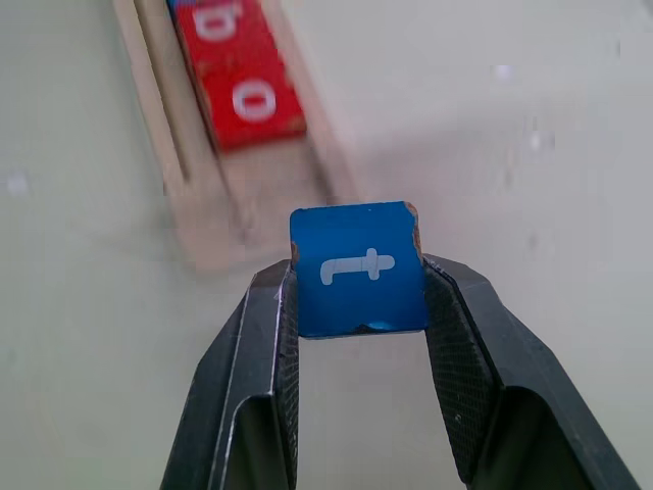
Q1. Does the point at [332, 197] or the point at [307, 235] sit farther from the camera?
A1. the point at [332, 197]

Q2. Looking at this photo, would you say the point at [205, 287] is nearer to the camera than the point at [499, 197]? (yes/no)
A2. yes

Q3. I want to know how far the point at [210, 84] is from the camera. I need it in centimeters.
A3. 13.7 cm

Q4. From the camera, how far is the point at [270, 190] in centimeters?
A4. 13.2 cm

